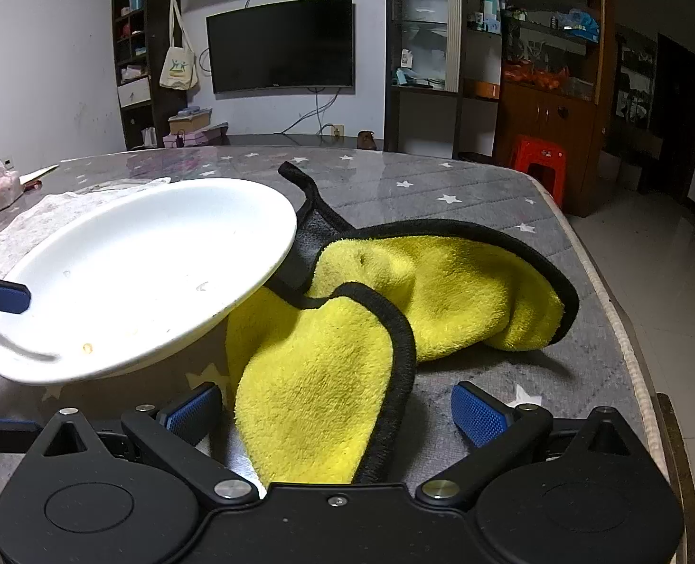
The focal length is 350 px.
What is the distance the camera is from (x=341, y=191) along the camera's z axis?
36.6 cm

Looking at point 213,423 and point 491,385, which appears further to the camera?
point 491,385

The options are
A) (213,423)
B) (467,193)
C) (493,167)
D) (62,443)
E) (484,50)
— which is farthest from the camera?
(484,50)

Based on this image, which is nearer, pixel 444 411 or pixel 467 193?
pixel 444 411

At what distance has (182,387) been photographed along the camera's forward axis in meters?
0.155

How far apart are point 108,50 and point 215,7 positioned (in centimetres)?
84.8

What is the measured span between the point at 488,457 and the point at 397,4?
199.2 centimetres

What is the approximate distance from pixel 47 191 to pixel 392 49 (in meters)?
1.654

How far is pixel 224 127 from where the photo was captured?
2.330m

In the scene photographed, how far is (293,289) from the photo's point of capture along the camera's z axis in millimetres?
192

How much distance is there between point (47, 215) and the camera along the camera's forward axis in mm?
371

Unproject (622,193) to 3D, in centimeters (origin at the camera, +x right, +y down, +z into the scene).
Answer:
(274.9, -91.6, 268.3)

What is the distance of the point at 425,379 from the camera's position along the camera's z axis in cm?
16.4

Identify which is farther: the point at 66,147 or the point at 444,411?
the point at 66,147

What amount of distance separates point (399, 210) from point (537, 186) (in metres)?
0.240

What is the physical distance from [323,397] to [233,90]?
259.3 cm

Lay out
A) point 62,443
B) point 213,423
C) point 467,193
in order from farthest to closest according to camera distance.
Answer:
1. point 467,193
2. point 213,423
3. point 62,443

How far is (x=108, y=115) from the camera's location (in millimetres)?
1953

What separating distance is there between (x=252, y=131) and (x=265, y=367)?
2.580 m

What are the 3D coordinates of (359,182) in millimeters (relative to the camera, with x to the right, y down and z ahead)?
(14, -113, 393)

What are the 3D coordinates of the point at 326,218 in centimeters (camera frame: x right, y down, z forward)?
(-1.4, -4.4, 24.3)

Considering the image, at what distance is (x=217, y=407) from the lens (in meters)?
0.123

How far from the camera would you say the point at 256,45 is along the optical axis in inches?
75.93
